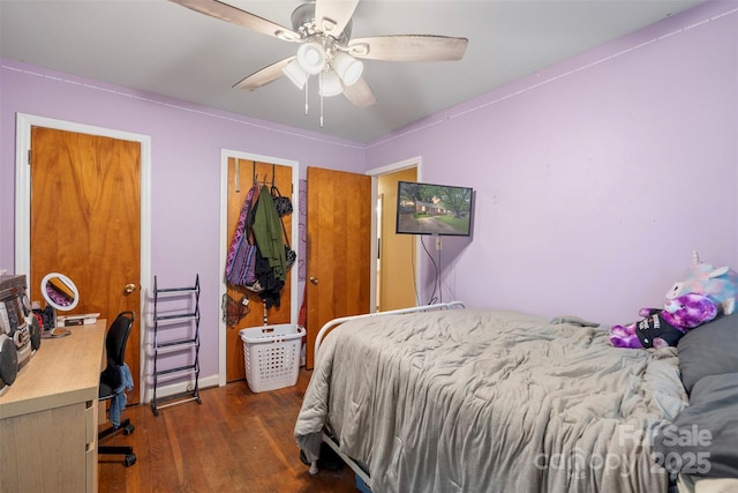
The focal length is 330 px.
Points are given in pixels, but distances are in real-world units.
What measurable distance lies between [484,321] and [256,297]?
209 centimetres

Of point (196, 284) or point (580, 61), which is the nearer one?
point (580, 61)

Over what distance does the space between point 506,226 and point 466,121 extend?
0.96 meters

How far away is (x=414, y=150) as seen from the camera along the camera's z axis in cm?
322

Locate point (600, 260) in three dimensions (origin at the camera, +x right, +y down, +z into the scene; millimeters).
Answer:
(1372, 82, 1942)

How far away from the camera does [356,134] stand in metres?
3.57

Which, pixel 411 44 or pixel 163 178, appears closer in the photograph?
pixel 411 44

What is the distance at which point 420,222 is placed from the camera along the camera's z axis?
92.8 inches

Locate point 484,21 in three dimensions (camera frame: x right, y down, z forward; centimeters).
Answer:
(62, -120, 174)

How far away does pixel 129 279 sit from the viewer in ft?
8.38

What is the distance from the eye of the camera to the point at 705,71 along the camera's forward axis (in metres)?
1.58

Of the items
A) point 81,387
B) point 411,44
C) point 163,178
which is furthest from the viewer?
point 163,178

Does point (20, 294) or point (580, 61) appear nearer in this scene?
point (20, 294)

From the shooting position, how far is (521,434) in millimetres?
976

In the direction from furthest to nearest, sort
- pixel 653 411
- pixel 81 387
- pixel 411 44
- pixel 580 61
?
pixel 580 61
pixel 411 44
pixel 81 387
pixel 653 411

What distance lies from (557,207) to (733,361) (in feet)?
4.18

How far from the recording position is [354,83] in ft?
5.79

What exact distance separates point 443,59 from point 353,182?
2089 millimetres

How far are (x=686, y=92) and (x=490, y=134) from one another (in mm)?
1119

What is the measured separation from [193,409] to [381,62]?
2891 millimetres

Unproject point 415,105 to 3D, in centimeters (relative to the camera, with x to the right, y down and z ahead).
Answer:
(40, -121, 281)

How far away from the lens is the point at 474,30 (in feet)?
5.98

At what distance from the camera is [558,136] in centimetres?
214
